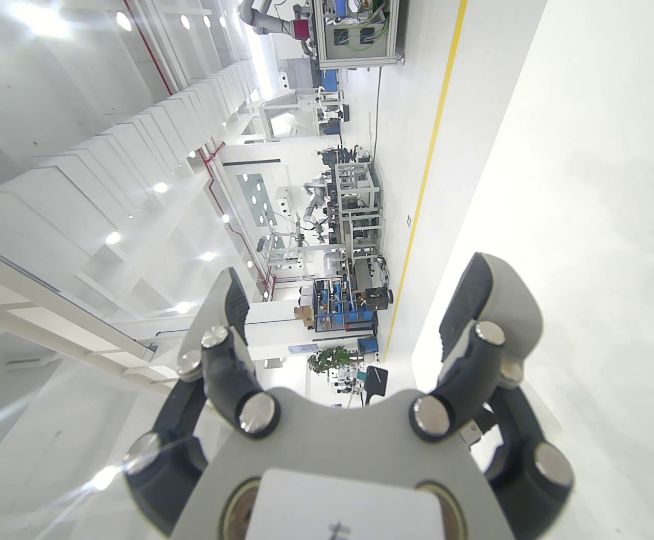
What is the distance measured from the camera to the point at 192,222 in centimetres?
509.2

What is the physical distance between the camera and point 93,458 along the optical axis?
3.727 meters

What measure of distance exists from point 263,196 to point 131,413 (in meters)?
5.444

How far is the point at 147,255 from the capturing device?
12.438 ft

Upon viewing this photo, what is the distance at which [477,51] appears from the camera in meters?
1.320

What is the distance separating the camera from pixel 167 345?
4808mm

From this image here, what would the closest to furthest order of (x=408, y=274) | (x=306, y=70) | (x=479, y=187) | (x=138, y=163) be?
1. (x=479, y=187)
2. (x=408, y=274)
3. (x=138, y=163)
4. (x=306, y=70)

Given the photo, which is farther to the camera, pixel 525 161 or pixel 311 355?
pixel 311 355

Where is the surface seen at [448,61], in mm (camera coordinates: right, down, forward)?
(725, -1362, 1625)

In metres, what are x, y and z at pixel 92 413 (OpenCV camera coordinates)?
(-4.255, 2.684, 3.785)

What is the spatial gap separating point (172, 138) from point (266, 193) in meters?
2.730

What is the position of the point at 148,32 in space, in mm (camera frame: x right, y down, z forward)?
(-3555, -3949, 4064)

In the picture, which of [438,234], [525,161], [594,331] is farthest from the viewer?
[438,234]

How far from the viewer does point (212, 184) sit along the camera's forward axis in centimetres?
577.7

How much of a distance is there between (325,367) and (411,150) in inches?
201.30

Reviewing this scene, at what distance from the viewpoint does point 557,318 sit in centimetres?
24.8

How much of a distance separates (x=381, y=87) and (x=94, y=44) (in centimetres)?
445.3

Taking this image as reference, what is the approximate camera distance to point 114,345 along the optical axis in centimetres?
370.0

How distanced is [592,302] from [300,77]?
6.980 m

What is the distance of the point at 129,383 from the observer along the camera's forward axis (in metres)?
4.371

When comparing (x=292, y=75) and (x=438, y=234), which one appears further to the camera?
(x=292, y=75)

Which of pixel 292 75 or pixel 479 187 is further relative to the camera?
pixel 292 75

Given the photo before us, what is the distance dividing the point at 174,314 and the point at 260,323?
1840mm
